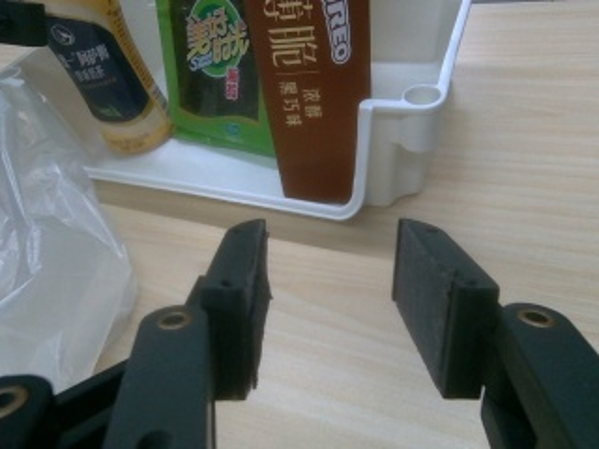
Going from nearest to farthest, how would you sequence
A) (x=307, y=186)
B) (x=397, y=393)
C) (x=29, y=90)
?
(x=397, y=393), (x=307, y=186), (x=29, y=90)

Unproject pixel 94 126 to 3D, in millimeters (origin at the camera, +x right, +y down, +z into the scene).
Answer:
(-174, -84, 343)

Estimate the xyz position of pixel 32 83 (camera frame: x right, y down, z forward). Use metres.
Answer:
(-0.191, -0.101, 0.288)

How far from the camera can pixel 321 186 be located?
0.236m

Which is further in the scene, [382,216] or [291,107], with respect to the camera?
[382,216]

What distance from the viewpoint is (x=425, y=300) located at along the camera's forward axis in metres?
0.085

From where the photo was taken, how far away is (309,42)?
0.180 meters

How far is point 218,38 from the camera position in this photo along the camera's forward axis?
0.876ft

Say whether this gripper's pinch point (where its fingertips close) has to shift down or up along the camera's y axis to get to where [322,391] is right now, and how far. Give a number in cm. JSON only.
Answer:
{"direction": "down", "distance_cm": 6.9}

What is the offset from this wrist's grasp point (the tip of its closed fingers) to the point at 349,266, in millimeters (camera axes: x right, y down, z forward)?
(19, 16, 112)

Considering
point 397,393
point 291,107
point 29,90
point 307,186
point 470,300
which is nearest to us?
point 470,300

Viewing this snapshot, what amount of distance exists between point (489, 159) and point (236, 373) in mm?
237

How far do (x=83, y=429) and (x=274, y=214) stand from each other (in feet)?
0.665

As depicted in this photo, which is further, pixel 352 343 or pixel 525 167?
pixel 525 167

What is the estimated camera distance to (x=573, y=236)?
0.214 m

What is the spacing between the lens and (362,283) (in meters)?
0.217

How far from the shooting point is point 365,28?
0.177 m

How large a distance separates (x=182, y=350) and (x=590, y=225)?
0.764 feet

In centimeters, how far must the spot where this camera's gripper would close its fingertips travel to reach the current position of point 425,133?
9.9

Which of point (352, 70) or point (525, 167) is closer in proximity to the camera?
point (352, 70)

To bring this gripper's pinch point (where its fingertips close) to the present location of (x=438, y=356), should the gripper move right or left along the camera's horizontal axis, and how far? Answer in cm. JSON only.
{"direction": "right", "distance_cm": 1.9}

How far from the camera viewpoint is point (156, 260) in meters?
0.251

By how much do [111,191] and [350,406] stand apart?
0.748 ft

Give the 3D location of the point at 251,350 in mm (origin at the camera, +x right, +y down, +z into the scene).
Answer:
(-9, 24, 76)

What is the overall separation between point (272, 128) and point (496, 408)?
17.5 centimetres

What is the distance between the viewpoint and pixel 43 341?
0.208 metres
